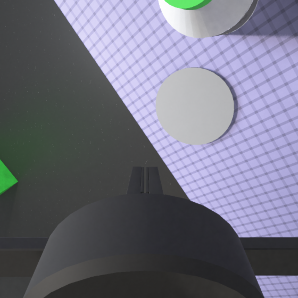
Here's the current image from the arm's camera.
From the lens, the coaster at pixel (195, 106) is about 0.26 meters away.
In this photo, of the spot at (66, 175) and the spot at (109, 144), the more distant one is the spot at (66, 175).
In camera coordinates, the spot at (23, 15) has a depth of 1.25 meters.
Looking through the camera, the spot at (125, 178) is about 1.46 meters away.
